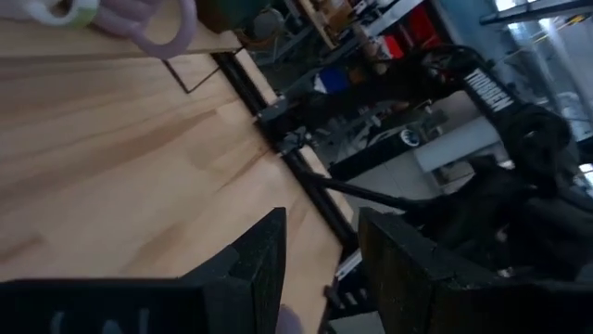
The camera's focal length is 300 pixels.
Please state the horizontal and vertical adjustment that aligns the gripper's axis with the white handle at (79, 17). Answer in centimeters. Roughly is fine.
left 16 centimetres / up 8 centimetres
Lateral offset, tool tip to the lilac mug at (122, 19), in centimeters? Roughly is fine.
left 18 centimetres
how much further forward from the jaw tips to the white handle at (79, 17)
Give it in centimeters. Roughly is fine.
about 13 centimetres
